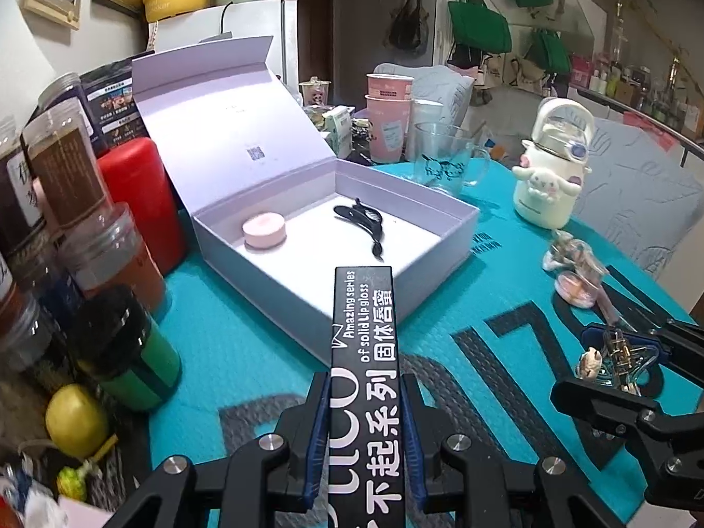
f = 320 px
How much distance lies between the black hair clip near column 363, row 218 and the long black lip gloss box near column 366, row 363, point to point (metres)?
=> The distance of the black hair clip near column 363, row 218 from the long black lip gloss box near column 366, row 363 is about 0.287 metres.
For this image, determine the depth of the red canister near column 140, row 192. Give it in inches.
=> The distance from the camera to the red canister near column 140, row 192 is 9.9 inches.
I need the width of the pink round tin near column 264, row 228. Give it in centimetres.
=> The estimated width of the pink round tin near column 264, row 228 is 4.9 centimetres.
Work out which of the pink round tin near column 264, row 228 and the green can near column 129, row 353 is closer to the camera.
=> Between the green can near column 129, row 353 and the pink round tin near column 264, row 228, the nearer to the camera turns out to be the green can.
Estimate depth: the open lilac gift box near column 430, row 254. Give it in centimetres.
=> In camera coordinates, the open lilac gift box near column 430, row 254 has a depth of 26.4 centimetres.
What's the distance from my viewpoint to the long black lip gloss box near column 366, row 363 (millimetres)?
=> The camera sees the long black lip gloss box near column 366, row 363 at a depth of 113 millimetres.
